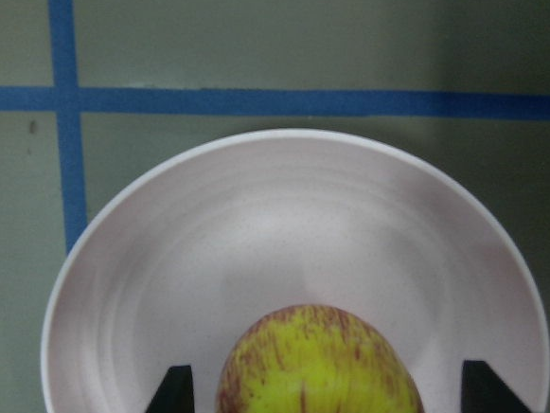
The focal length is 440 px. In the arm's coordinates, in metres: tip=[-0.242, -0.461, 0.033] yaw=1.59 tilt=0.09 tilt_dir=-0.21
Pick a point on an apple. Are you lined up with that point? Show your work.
Apple: pixel (310, 375)
Going straight down, the gripper lands at: (318, 329)
Gap right in the picture ≈ -0.006 m
Gap up in the picture ≈ 0.017 m, ignoring height (the point only appears below the landing spot because of the viewpoint)
Picture right, in the arm's axes = (cos(yaw), sin(yaw)) = (cos(1.59), sin(1.59)) = (-0.019, 1.000)
Picture up, in the arm's axes = (-sin(yaw), cos(yaw)) = (-1.000, -0.019)
Move = gap right * picture right + gap up * picture up = -0.006 * (-0.019, 1.000) + 0.017 * (-1.000, -0.019) = (-0.017, -0.006) m
Goal = tip + move = (-0.242, -0.461) + (-0.017, -0.006) = (-0.259, -0.467) m
Length of the move = sqrt((-0.017)^2 + (-0.006)^2) = 0.018 m
Lined up (within 0.02 m)? 0.018 < 0.02, so yes
